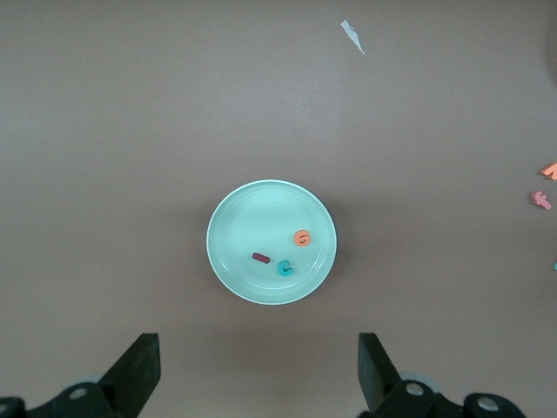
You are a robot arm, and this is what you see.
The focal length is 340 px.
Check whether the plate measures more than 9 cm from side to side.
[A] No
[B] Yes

[B] Yes

